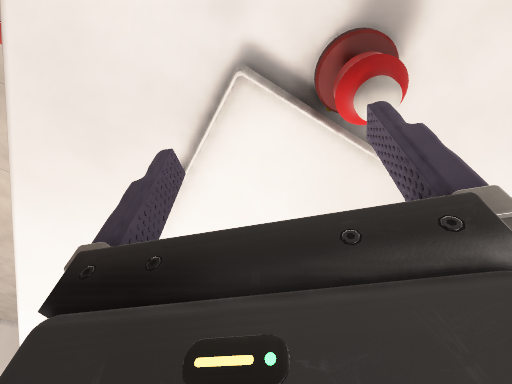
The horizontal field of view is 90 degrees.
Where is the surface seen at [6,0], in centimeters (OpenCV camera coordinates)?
(-18.2, -14.0, 18.7)

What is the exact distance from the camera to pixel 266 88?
0.200 metres

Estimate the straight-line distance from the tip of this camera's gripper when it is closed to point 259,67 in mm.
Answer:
95

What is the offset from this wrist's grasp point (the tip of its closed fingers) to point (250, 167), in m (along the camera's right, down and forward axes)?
(-0.012, 0.003, 0.121)

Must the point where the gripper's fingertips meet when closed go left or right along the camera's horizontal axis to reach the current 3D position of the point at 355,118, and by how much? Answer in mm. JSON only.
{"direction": "right", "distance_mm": 64}

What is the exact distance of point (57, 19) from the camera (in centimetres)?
19.4

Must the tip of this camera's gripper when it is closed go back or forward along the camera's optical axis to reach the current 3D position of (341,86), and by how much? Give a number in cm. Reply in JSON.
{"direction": "forward", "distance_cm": 2.1}

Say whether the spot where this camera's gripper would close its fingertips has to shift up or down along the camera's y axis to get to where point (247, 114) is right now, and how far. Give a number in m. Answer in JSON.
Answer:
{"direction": "up", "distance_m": 0.042}

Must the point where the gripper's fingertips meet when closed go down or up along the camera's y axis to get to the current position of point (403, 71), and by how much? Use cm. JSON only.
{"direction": "up", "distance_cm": 4.7}

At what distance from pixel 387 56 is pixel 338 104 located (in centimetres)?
3.9

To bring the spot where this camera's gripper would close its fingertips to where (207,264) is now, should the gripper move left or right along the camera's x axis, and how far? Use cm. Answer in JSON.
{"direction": "left", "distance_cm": 1.8}

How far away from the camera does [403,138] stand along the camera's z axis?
10.3 centimetres

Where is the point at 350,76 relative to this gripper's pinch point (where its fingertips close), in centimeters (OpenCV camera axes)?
(5.5, -4.6, 1.6)

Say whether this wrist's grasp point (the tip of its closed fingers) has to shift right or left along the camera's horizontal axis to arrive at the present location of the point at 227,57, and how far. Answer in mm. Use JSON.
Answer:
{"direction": "left", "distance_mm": 29}

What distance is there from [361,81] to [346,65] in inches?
0.86

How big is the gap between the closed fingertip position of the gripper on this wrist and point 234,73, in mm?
82

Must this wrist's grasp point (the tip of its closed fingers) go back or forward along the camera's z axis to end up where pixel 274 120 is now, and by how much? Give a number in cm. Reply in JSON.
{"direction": "forward", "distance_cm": 8.7}

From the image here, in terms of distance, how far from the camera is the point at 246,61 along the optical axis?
208 millimetres

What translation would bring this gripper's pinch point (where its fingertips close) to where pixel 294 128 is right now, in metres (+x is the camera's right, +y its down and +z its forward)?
(0.030, -0.031, 0.091)
